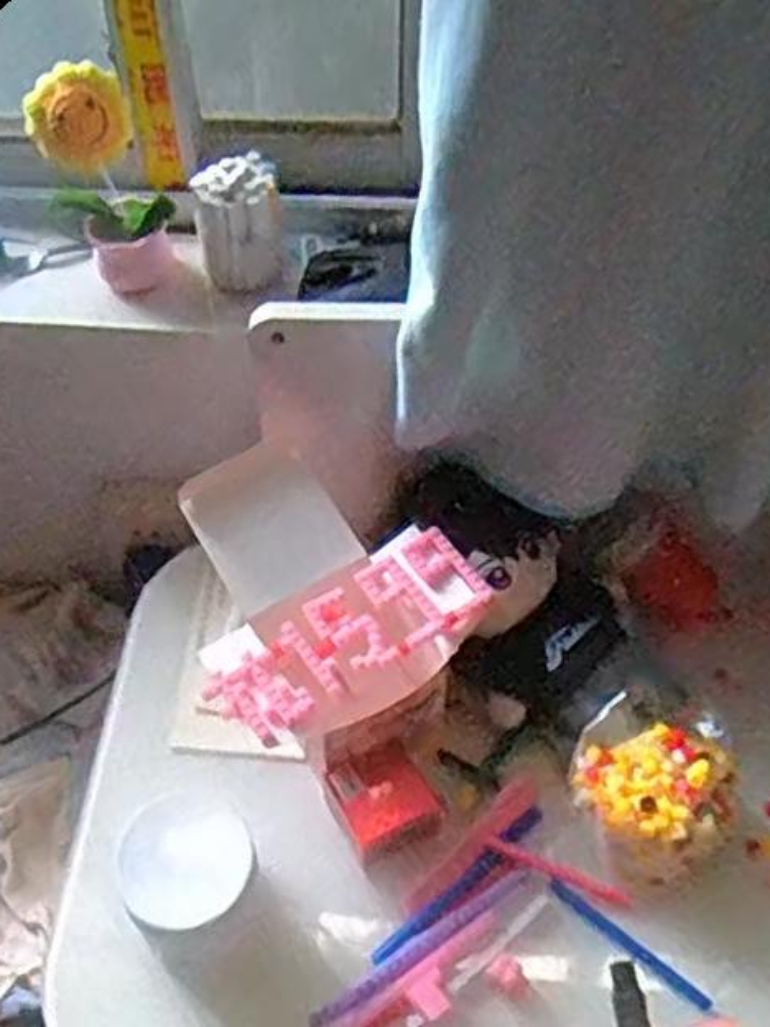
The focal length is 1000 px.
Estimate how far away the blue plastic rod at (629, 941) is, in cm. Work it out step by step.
Edge pixels: (550, 883), (711, 1010)
Actual size ≈ 11.6 cm
Size in the image = √((711 − 550)² + (1010 − 883)²) = 205 px
Depth = focal length × actual size / size in the image = 1000 × 11.6 / 205 = 56.6 cm
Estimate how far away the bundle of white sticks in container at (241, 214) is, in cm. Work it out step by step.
Edge pixels: (228, 156), (249, 294)
Actual size ≈ 9.4 cm
Size in the image = √((249 − 228)² + (294 − 156)²) = 140 px
Depth = focal length × actual size / size in the image = 1000 × 9.4 / 140 = 67.1 cm
